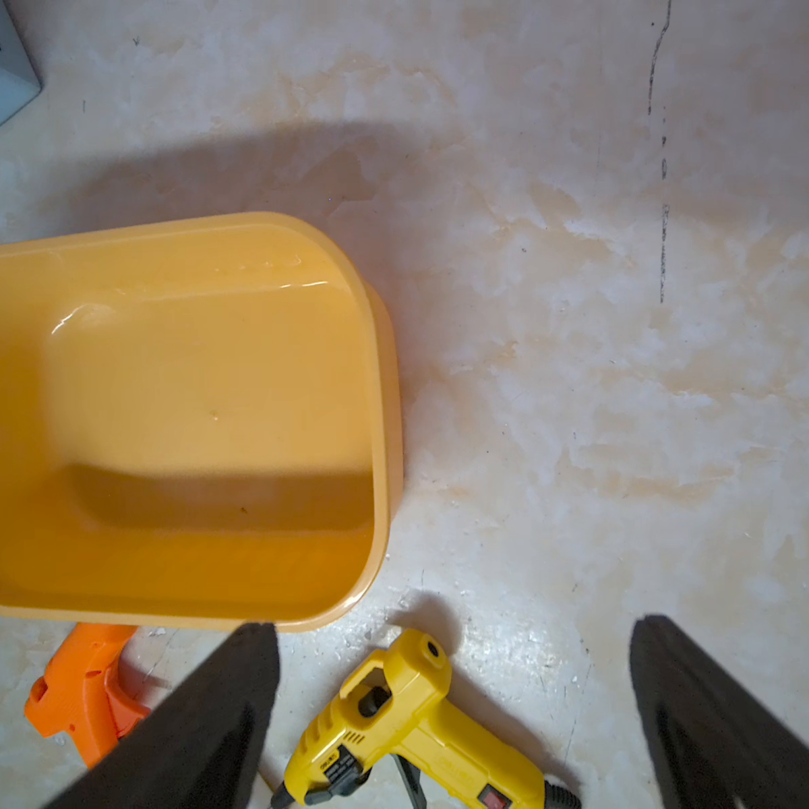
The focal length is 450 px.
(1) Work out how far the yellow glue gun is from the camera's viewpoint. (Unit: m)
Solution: Roughly 0.233 meters
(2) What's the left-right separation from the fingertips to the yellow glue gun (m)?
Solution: Left by 0.024 meters
